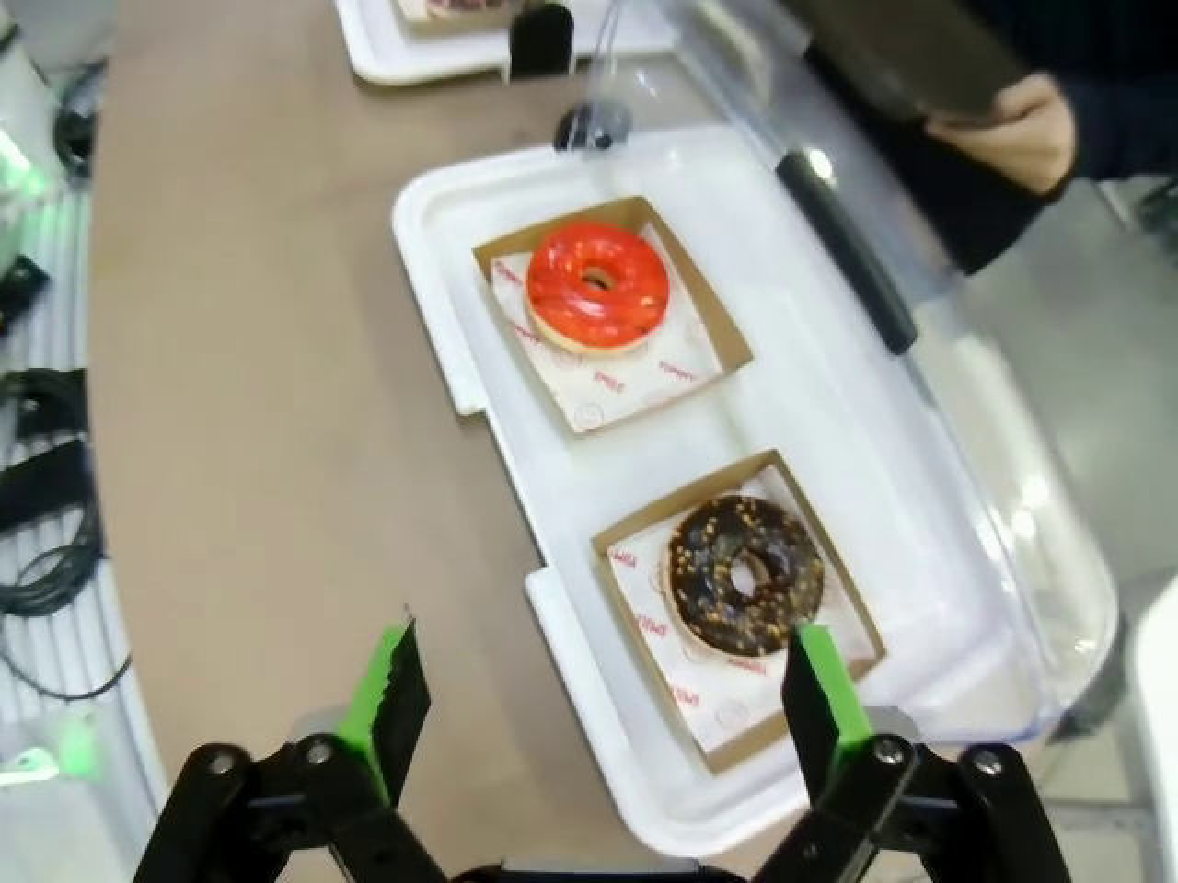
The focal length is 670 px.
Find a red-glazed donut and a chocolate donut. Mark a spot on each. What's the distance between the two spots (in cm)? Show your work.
Red-glazed donut: at (599, 286), depth ≈ 42.4 cm
Chocolate donut: at (750, 532), depth ≈ 36.5 cm
Offset in the image plane ≈ 17.5 cm
Depth offset = 42.4 − 36.5 = 5.9 cm
Distance = √(offset in the image plane² + depth offset²) = √(17.5² + 5.9²) = 18.5 cm
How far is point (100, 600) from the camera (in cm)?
44.5
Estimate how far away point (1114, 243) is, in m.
2.032
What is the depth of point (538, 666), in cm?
35.7
